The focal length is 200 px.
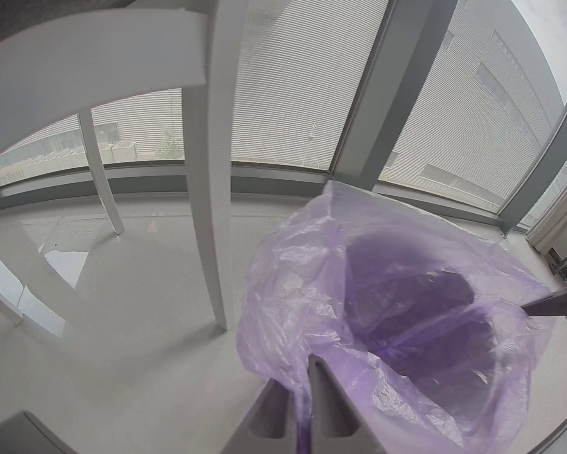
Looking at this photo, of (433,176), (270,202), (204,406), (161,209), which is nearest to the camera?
(204,406)

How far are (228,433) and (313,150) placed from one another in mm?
731

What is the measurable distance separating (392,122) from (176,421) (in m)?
0.732

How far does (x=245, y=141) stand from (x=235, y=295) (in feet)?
1.464

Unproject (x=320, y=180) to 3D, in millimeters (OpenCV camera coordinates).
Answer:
(119, -155, 659)

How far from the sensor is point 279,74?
0.482 metres

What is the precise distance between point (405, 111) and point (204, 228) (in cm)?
52.2

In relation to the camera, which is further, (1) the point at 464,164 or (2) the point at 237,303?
(1) the point at 464,164

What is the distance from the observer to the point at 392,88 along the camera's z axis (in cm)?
39.5

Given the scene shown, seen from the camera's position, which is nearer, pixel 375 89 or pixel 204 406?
pixel 204 406

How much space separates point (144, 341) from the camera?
0.908ft

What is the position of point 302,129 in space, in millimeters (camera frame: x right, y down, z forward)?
(53, -299, 596)

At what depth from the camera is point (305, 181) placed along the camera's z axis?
63.4 centimetres

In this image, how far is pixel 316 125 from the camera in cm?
59.2

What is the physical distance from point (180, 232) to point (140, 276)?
14.6 centimetres

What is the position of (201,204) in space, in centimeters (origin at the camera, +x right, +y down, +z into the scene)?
(-6.4, -1.8, 15.5)

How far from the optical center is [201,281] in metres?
0.387

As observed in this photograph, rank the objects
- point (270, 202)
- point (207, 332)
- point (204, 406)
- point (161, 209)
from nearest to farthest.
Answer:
point (204, 406) < point (207, 332) < point (161, 209) < point (270, 202)

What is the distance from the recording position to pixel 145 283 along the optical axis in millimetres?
357

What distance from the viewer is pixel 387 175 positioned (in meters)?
0.733

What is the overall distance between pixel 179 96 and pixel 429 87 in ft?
2.473

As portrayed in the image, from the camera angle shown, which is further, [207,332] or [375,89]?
[375,89]

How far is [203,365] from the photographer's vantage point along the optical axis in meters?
0.273
